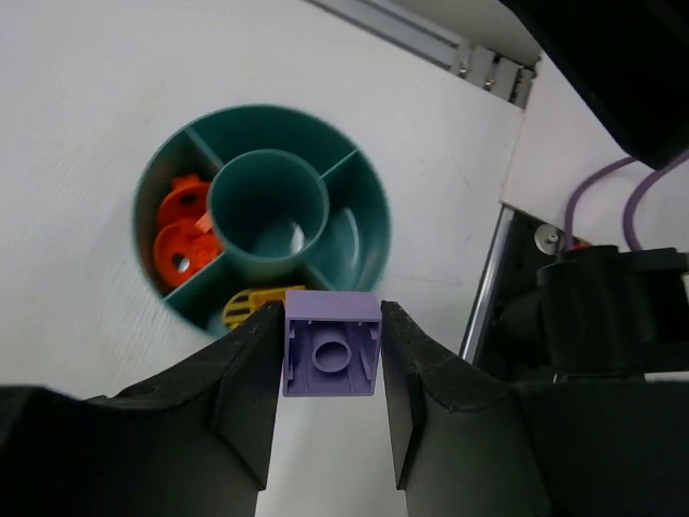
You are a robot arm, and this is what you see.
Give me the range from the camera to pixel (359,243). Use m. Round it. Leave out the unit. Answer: 0.30
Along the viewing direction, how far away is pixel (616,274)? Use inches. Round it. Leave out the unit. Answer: 9
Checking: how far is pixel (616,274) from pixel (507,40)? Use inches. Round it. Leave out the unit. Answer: 13
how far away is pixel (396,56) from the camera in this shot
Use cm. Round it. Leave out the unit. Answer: 40
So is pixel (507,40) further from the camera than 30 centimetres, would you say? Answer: Yes.
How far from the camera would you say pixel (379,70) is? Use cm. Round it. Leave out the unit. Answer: 39
